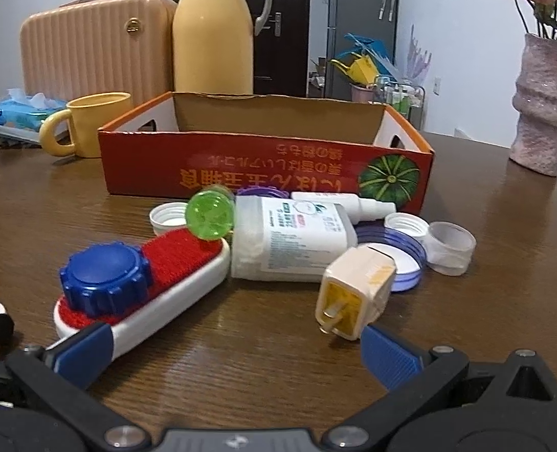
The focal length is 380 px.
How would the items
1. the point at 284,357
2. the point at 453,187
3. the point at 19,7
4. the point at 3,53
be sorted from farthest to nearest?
the point at 3,53 → the point at 19,7 → the point at 453,187 → the point at 284,357

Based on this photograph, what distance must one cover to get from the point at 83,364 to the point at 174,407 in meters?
0.088

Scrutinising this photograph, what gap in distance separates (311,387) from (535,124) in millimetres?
620

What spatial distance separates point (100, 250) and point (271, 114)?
15.47 inches

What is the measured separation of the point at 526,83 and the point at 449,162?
228 mm

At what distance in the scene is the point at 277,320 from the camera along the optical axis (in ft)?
0.761

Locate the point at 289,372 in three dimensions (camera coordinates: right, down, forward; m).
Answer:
(0.007, 0.080, 0.197)

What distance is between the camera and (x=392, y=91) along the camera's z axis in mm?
1884

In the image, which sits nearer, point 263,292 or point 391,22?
point 263,292

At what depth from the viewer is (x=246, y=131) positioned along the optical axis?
0.554 metres

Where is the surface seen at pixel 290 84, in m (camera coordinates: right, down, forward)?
(0.179, -1.774, 4.539)

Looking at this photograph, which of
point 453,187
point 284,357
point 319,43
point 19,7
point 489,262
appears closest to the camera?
point 284,357

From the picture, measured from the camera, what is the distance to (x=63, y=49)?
1.798 feet

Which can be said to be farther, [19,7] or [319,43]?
[319,43]

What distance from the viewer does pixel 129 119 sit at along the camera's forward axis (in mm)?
401

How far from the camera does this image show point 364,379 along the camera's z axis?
7.64 inches

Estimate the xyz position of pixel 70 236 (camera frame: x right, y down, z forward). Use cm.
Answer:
(-18.2, 0.9, 29.9)

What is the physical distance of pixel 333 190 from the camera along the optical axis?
352 millimetres

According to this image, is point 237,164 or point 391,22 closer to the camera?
point 237,164

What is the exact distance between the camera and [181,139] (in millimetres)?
335

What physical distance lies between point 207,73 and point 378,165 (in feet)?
1.213

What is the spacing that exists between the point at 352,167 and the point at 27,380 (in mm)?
311

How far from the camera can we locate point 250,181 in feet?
1.158
